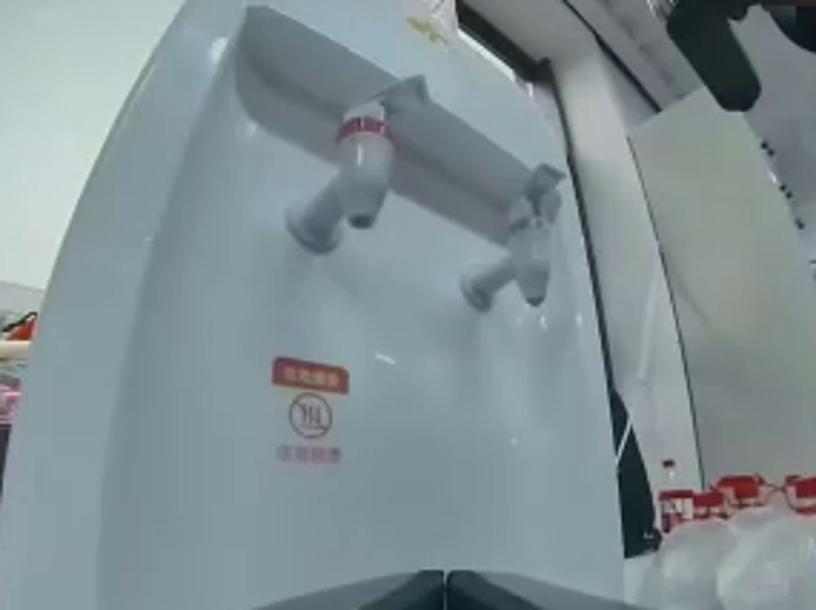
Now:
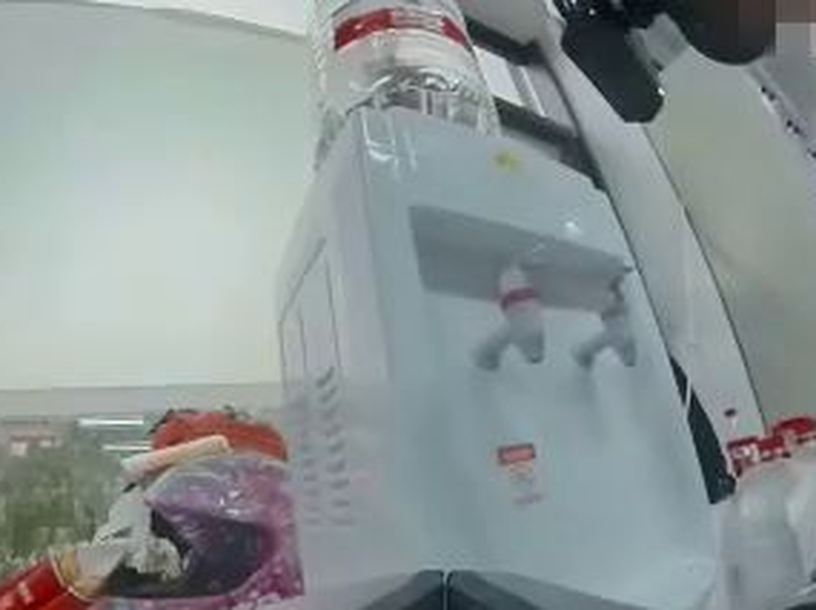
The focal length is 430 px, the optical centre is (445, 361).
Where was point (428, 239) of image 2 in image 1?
[271, 64]
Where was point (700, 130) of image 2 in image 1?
[691, 175]
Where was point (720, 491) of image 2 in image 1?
[642, 544]
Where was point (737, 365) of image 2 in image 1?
[684, 414]
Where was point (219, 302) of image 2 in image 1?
hidden
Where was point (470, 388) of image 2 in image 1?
[270, 264]
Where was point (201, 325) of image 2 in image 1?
hidden
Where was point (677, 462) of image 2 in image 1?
[583, 464]
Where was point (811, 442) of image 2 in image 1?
[753, 509]
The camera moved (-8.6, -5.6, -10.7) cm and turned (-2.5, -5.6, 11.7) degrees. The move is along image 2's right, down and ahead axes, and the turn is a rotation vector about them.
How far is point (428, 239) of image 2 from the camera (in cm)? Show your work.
Same point in image 1: (271, 64)
Lens distortion: too large to triangulate
Estimated depth ≈ 29.8 cm
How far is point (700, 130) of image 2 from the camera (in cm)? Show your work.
Same point in image 1: (691, 175)
Lens distortion: too large to triangulate
Estimated depth ≈ 132.0 cm
